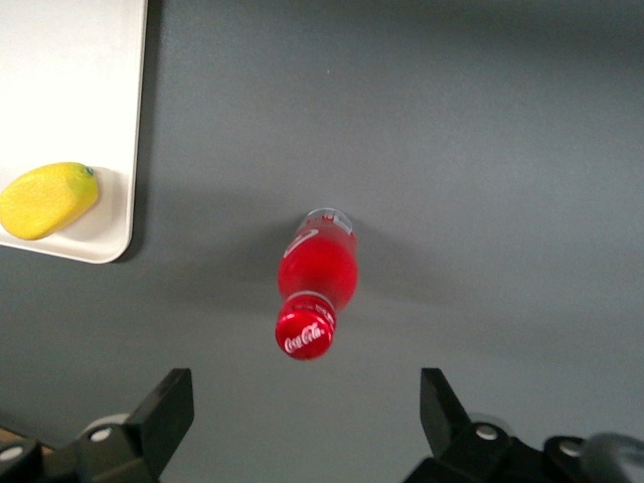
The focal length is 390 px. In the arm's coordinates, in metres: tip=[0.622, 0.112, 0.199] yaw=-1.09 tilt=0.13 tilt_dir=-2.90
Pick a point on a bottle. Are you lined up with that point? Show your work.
Bottle: pixel (318, 266)
Where the gripper would land: (307, 345)
Error right in the picture ≈ 0.004 m
Error up in the picture ≈ 0.022 m
Picture right, in the arm's axes = (cos(yaw), sin(yaw)) = (cos(-1.09), sin(-1.09)) = (0.462, -0.887)
Picture up, in the arm's axes = (-sin(yaw), cos(yaw)) = (0.887, 0.462)
Move = error right × picture right + error up × picture up = 0.004 × (0.462, -0.887) + 0.022 × (0.887, 0.462) = (0.021, 0.007) m
Goal = tip + move = (0.622, 0.112) + (0.021, 0.007) = (0.643, 0.119) m
Length of the move = √(0.021² + 0.007²) = 0.022 m
Lined up (within 0.02 m)? 0.022 ≥ 0.02, so no
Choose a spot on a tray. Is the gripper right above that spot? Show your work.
Tray: pixel (70, 52)
Where the gripper would land: (307, 345)
Error right in the picture ≈ -0.202 m
Error up in the picture ≈ 0.168 m
Picture right, in the arm's axes = (cos(yaw), sin(yaw)) = (cos(-1.09), sin(-1.09)) = (0.462, -0.887)
Picture up, in the arm's axes = (-sin(yaw), cos(yaw)) = (0.887, 0.462)
Move = error right × picture right + error up × picture up = -0.202 × (0.462, -0.887) + 0.168 × (0.887, 0.462) = (0.056, 0.257) m
Goal = tip + move = (0.622, 0.112) + (0.056, 0.257) = (0.678, 0.369) m
Length of the move = √(0.056² + 0.257²) = 0.263 m
Lined up (within 0.02 m)? 0.263 ≥ 0.02, so no
